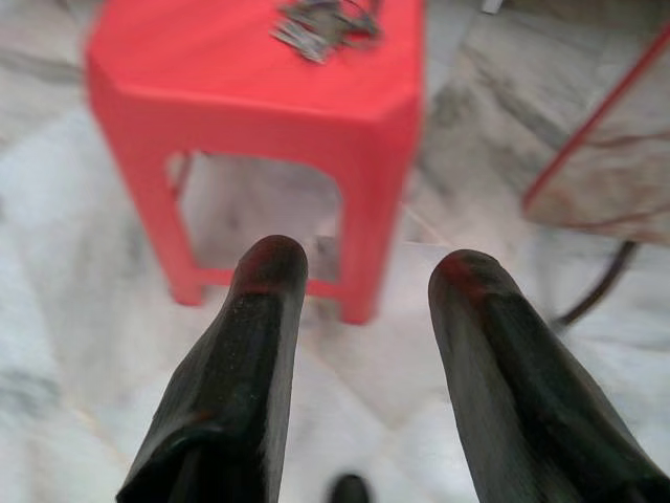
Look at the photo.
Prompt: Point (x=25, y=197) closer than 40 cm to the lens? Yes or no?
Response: no

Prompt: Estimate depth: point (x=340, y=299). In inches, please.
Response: 24.6 in

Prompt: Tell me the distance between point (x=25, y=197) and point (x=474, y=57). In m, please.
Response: 0.990 m

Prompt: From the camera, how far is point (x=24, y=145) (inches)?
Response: 32.5 in

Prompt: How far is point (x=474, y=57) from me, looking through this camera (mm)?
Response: 994 mm

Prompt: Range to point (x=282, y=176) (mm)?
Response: 837 mm

